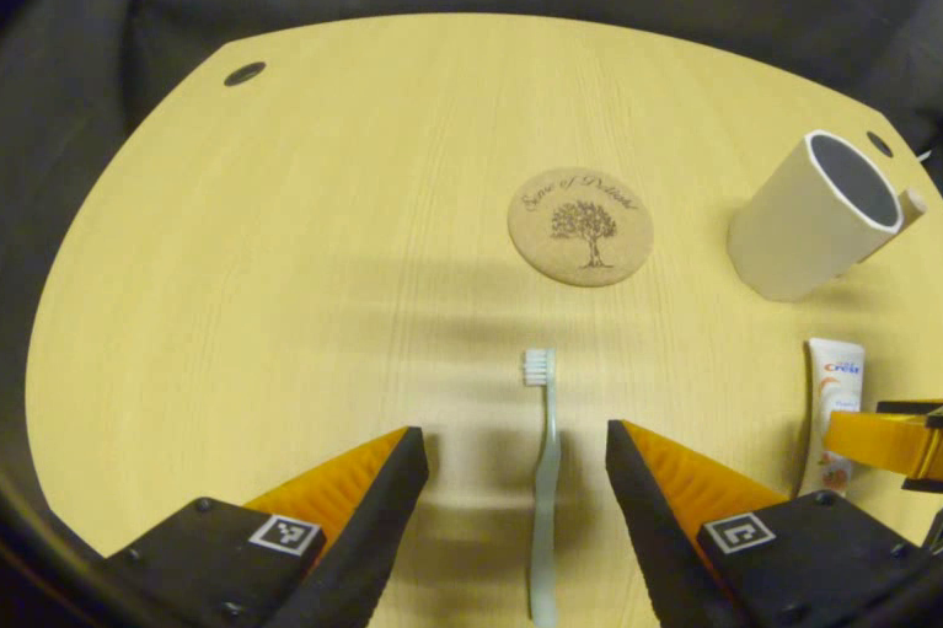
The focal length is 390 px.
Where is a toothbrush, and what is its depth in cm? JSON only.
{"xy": [541, 358], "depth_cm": 17.9}
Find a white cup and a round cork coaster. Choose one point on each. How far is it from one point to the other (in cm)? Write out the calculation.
White cup: at (819, 216), depth ≈ 14.5 cm
Round cork coaster: at (579, 219), depth ≈ 21.5 cm
Offset across the image ≈ 10.9 cm
Depth offset = 21.5 - 14.5 = 7.0 cm
Total distance = sqrt(offset across the image^2 + depth offset^2) = sqrt(10.9^2 + 7.0^2) = 13.0 cm
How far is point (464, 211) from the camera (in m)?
0.21
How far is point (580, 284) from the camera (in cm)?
19.8
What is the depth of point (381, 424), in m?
0.16
